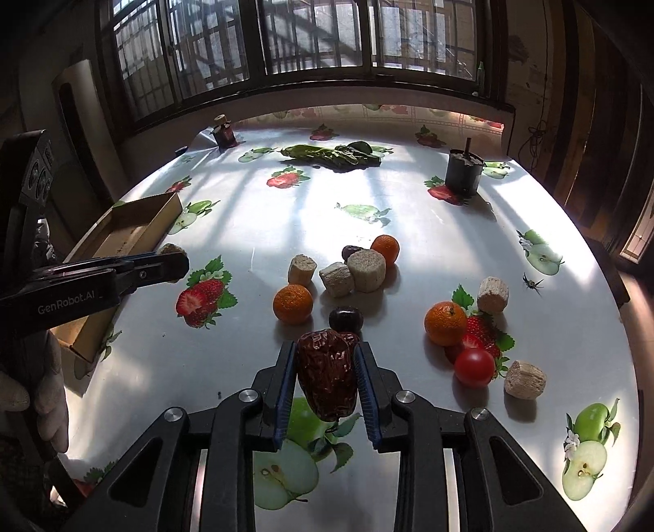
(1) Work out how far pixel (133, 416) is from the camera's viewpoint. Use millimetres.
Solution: 154 millimeters
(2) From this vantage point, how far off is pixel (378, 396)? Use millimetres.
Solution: 77 millimeters
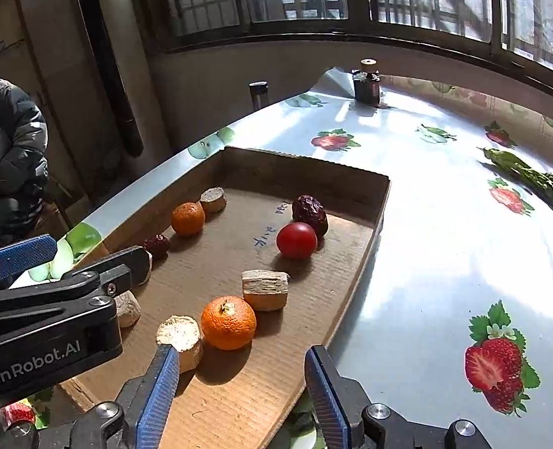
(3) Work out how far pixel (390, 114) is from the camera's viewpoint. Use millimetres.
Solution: 550 millimeters
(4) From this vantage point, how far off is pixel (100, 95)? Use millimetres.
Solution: 1587 millimeters
